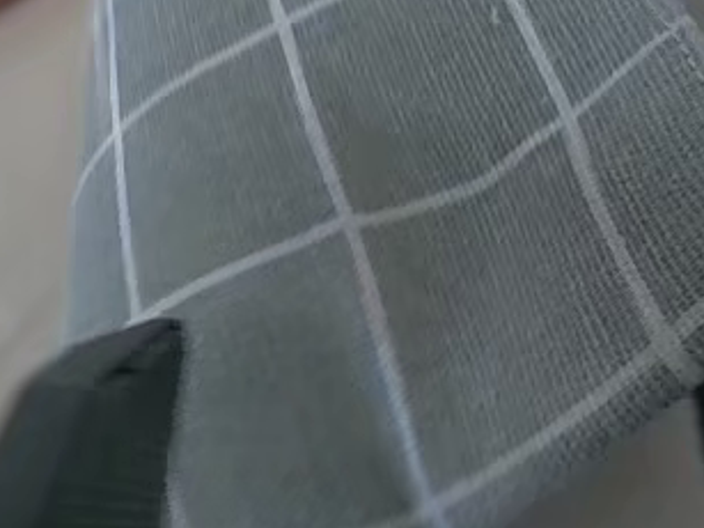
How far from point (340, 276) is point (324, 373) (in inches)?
0.54

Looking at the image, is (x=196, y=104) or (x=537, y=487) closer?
(x=537, y=487)

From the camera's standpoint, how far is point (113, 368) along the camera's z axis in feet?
0.28

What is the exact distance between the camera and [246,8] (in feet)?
0.53

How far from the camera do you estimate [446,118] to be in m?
0.13

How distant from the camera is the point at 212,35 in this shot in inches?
6.47

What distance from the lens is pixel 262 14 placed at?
0.16 metres

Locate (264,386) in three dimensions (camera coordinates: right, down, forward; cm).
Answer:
(-1.2, 1.7, 12.1)

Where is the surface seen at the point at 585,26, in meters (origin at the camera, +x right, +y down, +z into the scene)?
(0.030, -0.031, 0.118)

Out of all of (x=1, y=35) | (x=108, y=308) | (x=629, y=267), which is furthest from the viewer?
(x=1, y=35)

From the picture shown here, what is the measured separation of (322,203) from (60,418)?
0.07 m

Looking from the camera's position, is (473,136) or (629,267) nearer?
(629,267)

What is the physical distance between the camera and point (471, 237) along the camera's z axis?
0.12m

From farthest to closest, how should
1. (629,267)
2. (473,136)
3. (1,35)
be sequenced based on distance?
(1,35) > (473,136) > (629,267)

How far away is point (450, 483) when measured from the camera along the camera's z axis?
104 mm

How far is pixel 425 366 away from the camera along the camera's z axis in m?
0.11

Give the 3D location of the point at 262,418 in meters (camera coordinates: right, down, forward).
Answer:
(-0.012, 0.021, 0.119)

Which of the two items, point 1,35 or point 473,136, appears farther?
point 1,35

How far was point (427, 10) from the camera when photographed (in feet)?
0.45

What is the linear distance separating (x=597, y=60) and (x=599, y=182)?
1.8 centimetres

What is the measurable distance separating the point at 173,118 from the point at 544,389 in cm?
9.0

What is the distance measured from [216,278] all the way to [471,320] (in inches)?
1.73

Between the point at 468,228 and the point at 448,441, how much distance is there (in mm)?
28
